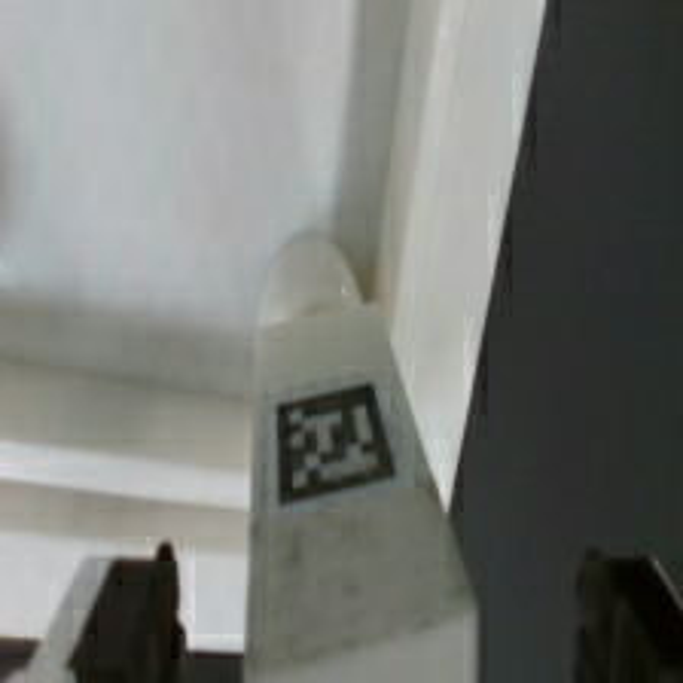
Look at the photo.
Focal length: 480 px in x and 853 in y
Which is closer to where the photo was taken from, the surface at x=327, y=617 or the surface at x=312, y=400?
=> the surface at x=327, y=617
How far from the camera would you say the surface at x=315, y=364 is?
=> around 4.1in
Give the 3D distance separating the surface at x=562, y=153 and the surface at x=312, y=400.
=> around 4.3in
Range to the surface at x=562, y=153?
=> around 6.3in
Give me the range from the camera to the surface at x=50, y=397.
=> around 5.4in
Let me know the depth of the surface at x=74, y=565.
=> around 5.2in
